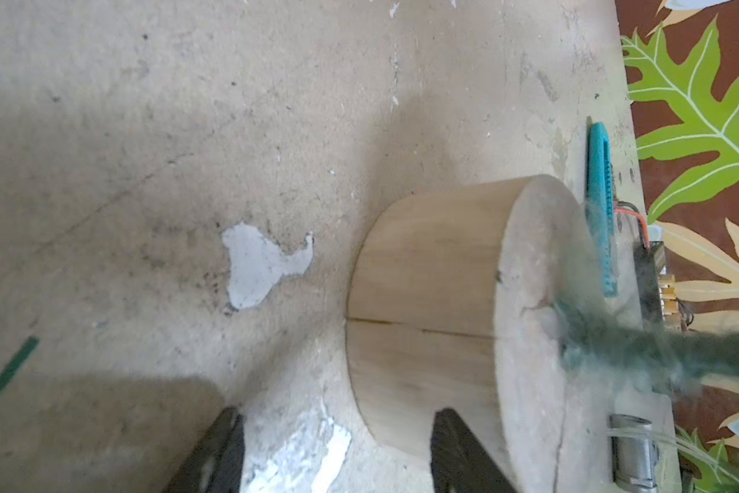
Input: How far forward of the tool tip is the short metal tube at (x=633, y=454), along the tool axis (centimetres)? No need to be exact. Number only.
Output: 12
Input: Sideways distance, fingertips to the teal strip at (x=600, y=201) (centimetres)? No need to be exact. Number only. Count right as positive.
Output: +21
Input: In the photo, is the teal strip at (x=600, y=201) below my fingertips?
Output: no
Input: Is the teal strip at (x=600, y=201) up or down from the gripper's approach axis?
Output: down
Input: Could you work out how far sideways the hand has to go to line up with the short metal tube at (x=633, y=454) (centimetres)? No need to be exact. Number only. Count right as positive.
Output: +22
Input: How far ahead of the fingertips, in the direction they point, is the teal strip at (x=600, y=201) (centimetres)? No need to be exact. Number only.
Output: 22
